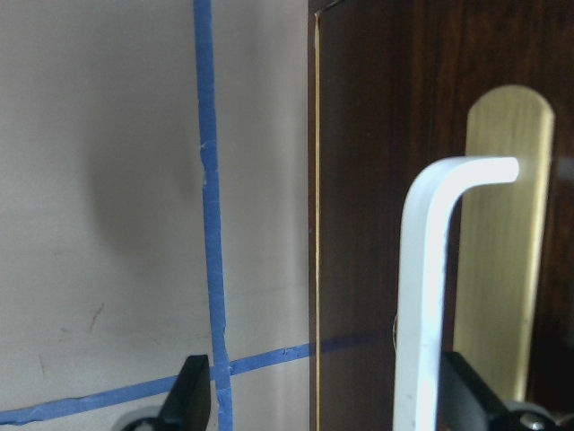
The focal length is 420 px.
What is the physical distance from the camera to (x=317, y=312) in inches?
11.03

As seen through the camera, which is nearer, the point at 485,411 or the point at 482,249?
the point at 485,411

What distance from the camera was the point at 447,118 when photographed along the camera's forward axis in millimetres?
153

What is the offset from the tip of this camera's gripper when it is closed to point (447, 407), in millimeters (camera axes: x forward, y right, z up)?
(-22, 40, -6)

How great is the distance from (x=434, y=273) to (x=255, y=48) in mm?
182

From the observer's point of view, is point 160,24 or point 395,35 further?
point 160,24

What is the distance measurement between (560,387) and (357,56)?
0.160m

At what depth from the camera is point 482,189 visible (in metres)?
0.134

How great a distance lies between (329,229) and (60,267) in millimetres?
154

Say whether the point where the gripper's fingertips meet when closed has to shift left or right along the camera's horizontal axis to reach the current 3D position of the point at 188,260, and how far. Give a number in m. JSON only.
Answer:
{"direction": "left", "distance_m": 0.074}

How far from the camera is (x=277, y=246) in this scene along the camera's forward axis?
0.276 m

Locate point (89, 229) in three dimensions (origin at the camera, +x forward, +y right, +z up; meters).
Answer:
(0.232, -0.111, -0.007)

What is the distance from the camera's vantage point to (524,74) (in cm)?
12.3

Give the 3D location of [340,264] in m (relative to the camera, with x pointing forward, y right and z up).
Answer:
(0.242, 0.030, -0.028)

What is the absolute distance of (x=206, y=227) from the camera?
0.256 m

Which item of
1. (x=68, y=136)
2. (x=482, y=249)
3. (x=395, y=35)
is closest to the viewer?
(x=482, y=249)

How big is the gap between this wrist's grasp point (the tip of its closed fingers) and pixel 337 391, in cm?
11.7

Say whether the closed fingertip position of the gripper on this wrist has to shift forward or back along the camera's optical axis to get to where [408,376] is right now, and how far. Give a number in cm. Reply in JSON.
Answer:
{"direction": "back", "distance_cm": 2.8}

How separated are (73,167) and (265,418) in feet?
0.687

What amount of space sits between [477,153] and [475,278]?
1.64 inches

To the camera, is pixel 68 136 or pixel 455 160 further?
pixel 68 136

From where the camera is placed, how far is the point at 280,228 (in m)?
0.275

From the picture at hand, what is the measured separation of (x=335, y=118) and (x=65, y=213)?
0.157 metres

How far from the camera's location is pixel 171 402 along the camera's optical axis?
116mm

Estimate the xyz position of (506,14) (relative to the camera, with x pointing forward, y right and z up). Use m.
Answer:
(0.126, 0.066, 0.062)

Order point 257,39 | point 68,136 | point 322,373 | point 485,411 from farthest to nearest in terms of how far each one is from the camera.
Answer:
1. point 322,373
2. point 257,39
3. point 68,136
4. point 485,411

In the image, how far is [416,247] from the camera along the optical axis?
0.404 ft
